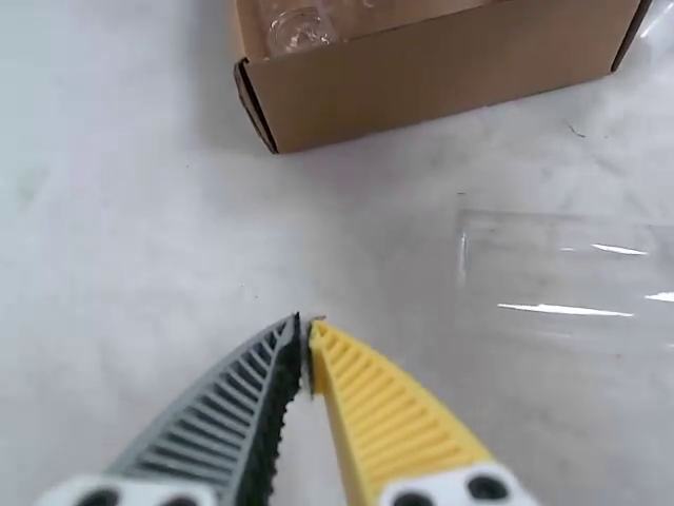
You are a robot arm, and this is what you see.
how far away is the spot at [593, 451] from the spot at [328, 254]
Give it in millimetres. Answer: I'd say 110 millimetres.
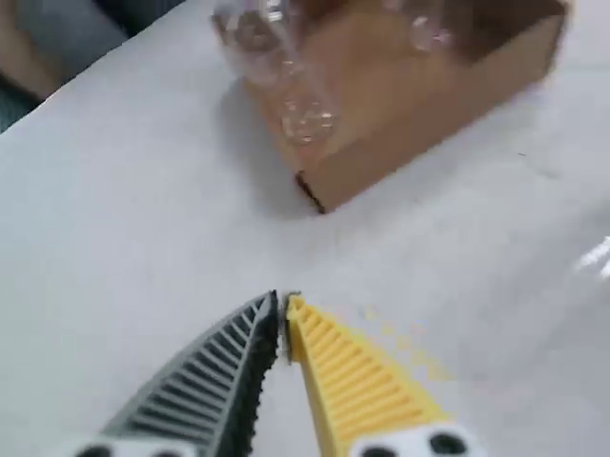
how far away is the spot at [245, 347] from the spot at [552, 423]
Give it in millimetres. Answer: I'd say 177 millimetres.
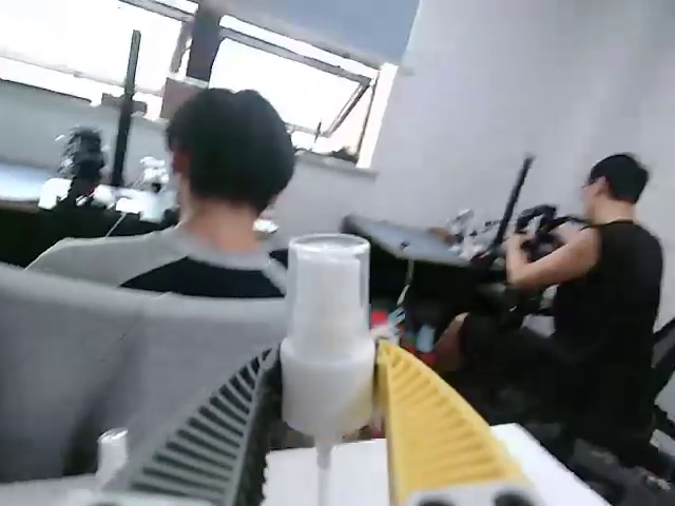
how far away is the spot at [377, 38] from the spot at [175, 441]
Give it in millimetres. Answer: I'd say 2324 millimetres.
